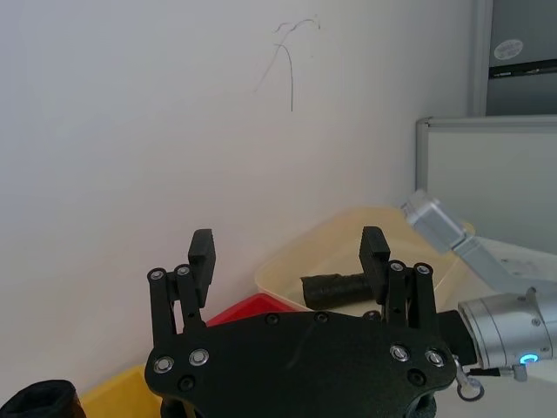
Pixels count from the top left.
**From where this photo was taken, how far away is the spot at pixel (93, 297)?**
41.6 centimeters.

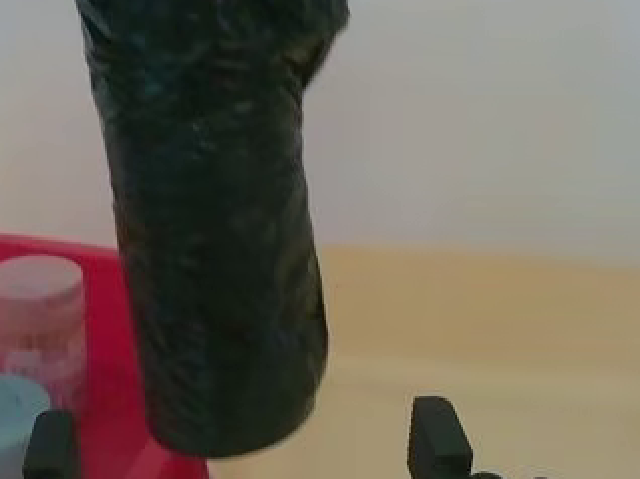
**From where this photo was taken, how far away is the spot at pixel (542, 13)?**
44.5 centimeters.

